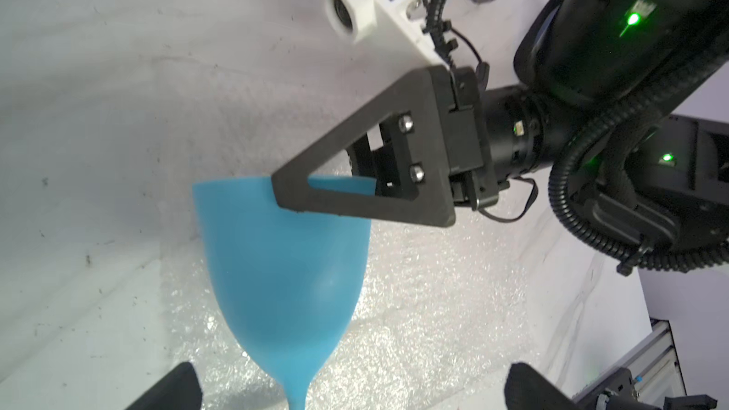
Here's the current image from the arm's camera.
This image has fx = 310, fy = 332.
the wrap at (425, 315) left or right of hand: Right
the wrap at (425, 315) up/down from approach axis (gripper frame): 152 mm down
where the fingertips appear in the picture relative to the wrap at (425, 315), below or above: Below
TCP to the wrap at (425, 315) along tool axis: 175 mm
